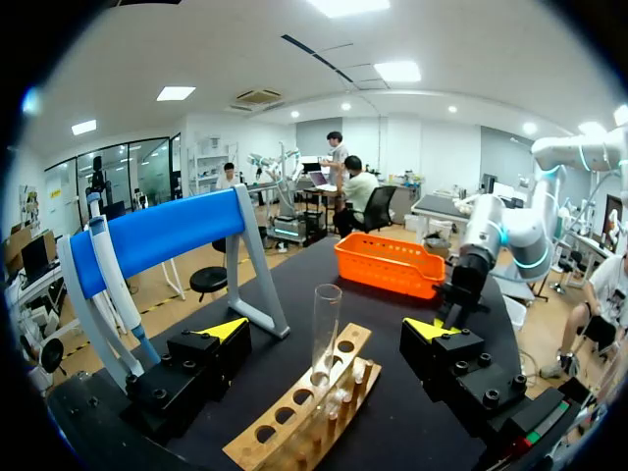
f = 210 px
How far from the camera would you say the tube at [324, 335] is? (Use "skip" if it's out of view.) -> I'd say 0.162 m.
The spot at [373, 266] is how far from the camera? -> Looks like 0.499 m.
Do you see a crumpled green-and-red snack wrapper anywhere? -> No
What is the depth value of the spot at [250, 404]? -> 0.222 m.
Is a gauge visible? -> No
